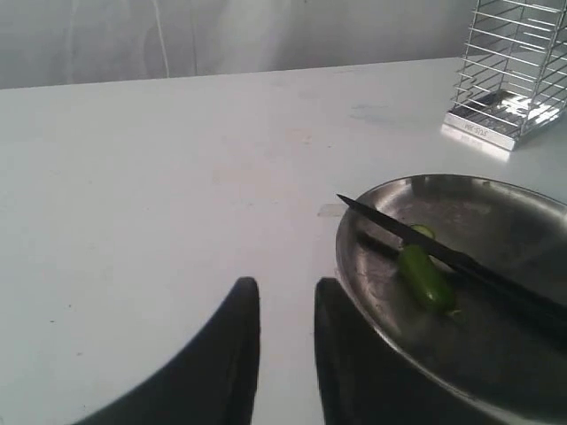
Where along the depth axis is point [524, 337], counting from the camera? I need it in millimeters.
307 mm

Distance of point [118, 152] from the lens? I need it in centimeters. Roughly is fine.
51 cm

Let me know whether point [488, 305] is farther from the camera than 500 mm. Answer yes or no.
No

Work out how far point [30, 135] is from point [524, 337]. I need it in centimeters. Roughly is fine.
55 cm

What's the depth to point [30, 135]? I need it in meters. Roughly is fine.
0.54 m

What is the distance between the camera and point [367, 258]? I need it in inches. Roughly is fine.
14 in

